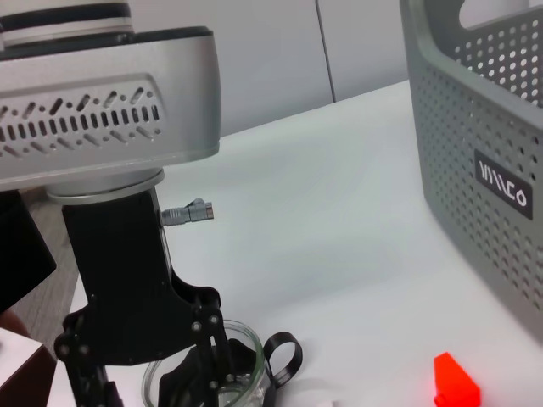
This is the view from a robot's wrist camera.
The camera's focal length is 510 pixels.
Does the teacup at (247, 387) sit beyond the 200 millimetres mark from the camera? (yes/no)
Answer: yes
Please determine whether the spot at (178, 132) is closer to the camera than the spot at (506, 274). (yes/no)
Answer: yes
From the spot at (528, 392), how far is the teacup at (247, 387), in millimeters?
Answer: about 158 millimetres
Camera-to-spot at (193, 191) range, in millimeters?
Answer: about 583 millimetres
